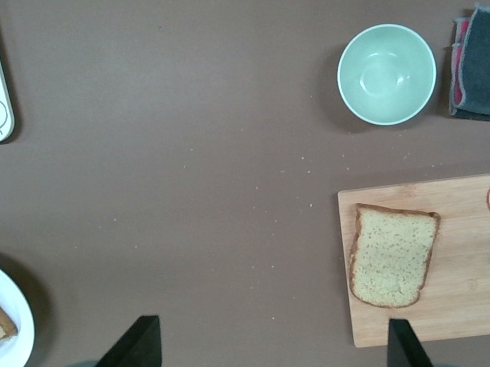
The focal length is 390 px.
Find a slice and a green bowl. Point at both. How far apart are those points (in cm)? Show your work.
Slice: pixel (391, 252), depth ≈ 54.0 cm
Green bowl: pixel (386, 74), depth ≈ 51.1 cm
Offset in the image plane ≈ 24.1 cm
Depth offset = 54.0 - 51.1 = 2.9 cm
Straight-line distance = √(offset in the image plane² + depth offset²) = √(24.1² + 2.9²) = 24.3 cm
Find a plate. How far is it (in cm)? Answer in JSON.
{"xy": [4, 359], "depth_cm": 58.5}
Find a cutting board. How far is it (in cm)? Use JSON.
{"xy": [464, 302], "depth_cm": 56.4}
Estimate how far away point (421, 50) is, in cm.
47.2
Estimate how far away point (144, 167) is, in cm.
55.6
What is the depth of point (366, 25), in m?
0.514
